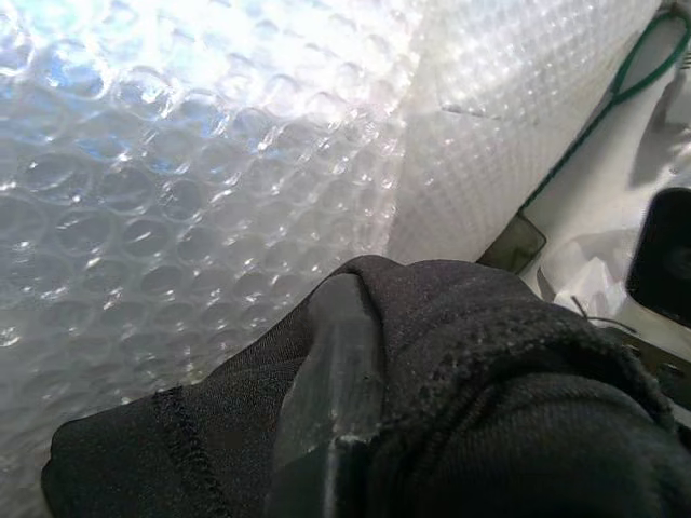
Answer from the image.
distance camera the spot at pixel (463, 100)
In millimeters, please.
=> I'd say 188 mm.
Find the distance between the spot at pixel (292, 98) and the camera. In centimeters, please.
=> That's 9.8 cm.
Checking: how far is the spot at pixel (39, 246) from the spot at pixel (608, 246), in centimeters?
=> approx 45.7 cm
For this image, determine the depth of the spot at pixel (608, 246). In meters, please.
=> Close to 0.421 m.
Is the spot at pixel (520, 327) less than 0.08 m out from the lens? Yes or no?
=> yes
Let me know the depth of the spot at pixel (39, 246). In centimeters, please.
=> 8.4 cm from the camera.
